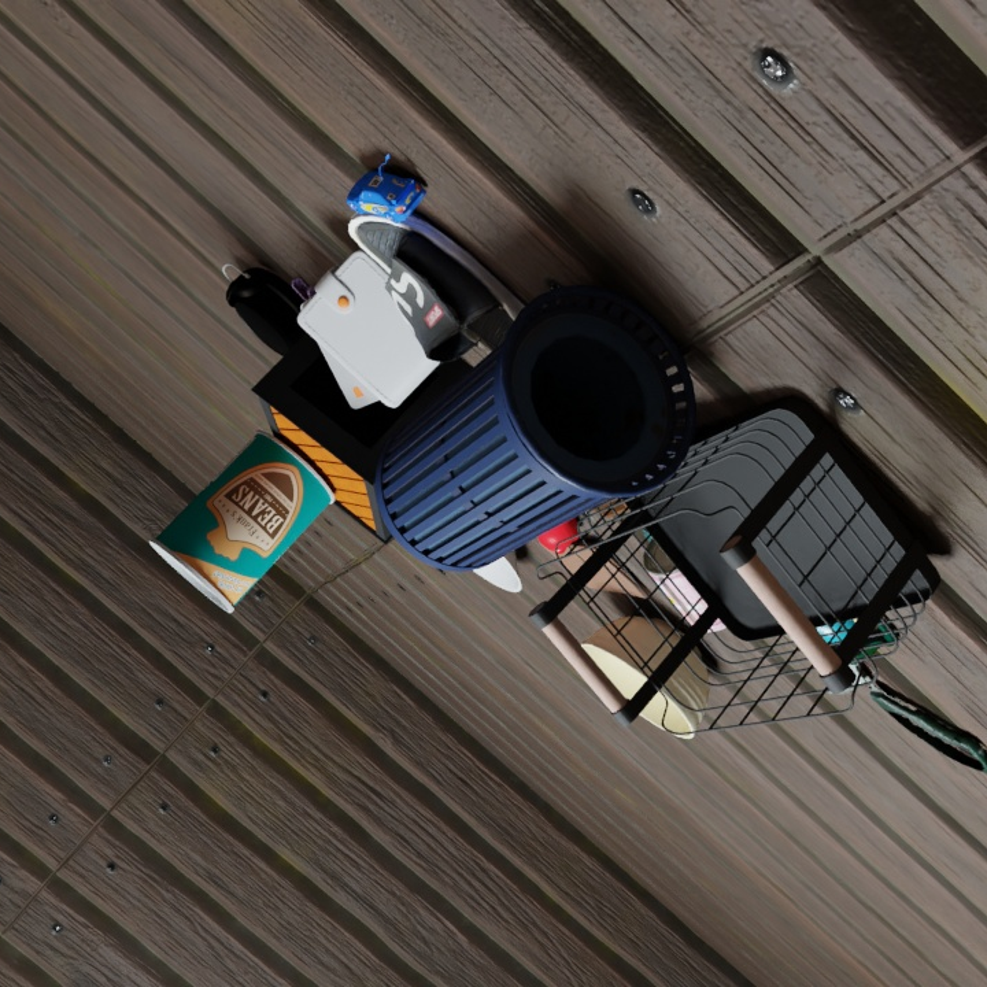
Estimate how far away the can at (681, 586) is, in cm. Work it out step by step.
Edges: (646, 541), (721, 632)
Real size: about 9.7 cm
Apparent size = sqrt((721 - 646)^2 + (632 - 541)^2) = 118 px
Focal length: about 1260 px
Distance = focal length * real size / apparent size = 1260 * 9.7 / 118 = 103.6 cm
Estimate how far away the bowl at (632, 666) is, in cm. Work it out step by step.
Edges: (604, 625), (700, 730)
Real size: about 14.9 cm
Apparent size = sqrt((700 - 604)^2 + (730 - 625)^2) = 142 px
Distance = focal length * real size / apparent size = 1260 * 14.9 / 142 = 132.2 cm
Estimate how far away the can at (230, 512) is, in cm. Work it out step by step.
Edges: (300, 456), (187, 581)
Real size: about 15.9 cm
Apparent size = sqrt((300 - 187)^2 + (581 - 456)^2) = 169 px
Distance = focal length * real size / apparent size = 1260 * 15.9 / 169 = 118.5 cm
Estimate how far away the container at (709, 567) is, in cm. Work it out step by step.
Edges: (591, 691), (888, 489)
Real size: about 23.8 cm
Apparent size = sqrt((888 - 591)^2 + (691 - 489)^2) = 359 px
Distance = focal length * real size / apparent size = 1260 * 23.8 / 359 = 83.5 cm
